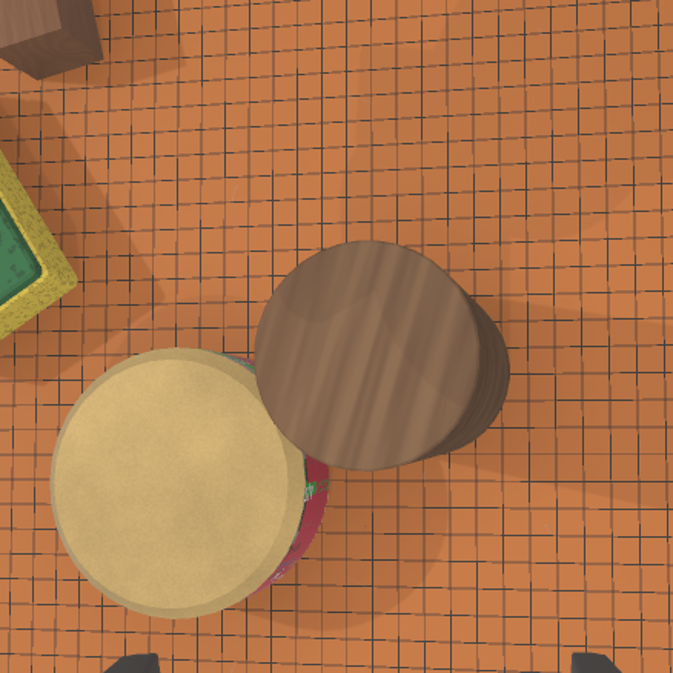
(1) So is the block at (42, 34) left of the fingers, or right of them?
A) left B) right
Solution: A
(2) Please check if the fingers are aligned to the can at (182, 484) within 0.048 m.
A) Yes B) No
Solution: B
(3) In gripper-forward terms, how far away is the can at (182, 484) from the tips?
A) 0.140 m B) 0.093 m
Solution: A
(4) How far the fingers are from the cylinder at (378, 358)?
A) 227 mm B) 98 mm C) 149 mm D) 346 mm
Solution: B
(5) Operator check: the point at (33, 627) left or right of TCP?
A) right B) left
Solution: B
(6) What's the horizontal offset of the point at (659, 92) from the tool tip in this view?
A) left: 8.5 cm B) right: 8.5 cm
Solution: B
